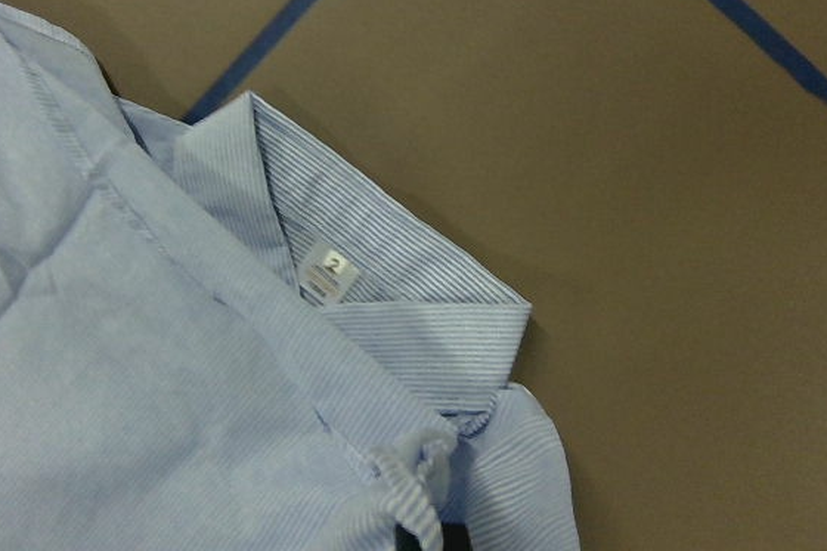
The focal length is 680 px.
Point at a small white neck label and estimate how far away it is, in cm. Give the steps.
Position in the image: (327, 274)
Edges: (305, 257), (346, 291)
Apparent size = √((346 - 305)² + (291 - 257)²) = 53 px
Physical size ≈ 2.5 cm
Distance = focal length · physical size / apparent size = 680 · 2.5 / 53 = 32.1 cm
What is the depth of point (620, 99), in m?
0.31
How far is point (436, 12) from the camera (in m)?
0.32
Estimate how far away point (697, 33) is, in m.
0.30
